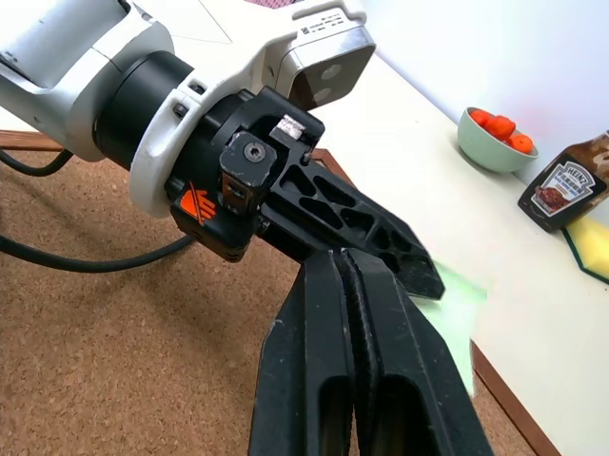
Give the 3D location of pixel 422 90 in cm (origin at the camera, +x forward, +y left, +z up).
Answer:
(76.4, -25.2, 28.4)

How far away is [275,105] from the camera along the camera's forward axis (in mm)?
127

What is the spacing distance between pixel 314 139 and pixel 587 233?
0.53 meters

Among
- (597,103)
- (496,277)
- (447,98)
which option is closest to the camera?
(496,277)

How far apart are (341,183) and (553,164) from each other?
19.84 inches

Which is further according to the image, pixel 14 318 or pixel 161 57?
pixel 14 318

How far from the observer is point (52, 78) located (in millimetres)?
112

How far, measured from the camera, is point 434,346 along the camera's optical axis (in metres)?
0.06

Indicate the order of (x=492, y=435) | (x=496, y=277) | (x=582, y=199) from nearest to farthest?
(x=492, y=435) → (x=496, y=277) → (x=582, y=199)

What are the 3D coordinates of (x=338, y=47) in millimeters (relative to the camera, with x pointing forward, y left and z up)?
(139, -15, 68)

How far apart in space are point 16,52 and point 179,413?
0.15m

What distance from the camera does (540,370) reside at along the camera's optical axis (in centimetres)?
29.9

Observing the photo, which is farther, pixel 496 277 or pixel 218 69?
pixel 496 277

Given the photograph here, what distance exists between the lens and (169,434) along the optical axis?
0.16m

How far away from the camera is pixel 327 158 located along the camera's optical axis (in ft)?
1.27

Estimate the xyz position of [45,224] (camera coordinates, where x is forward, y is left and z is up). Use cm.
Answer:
(20.7, 14.3, 0.2)

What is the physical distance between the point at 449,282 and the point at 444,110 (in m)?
0.67

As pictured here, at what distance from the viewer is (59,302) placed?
0.18 metres

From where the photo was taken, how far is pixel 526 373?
0.29 metres

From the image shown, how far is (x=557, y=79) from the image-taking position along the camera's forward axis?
1.899 feet

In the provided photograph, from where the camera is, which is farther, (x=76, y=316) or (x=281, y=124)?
(x=76, y=316)

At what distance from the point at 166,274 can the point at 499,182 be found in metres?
0.54

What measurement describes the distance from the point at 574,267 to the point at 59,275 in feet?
1.80
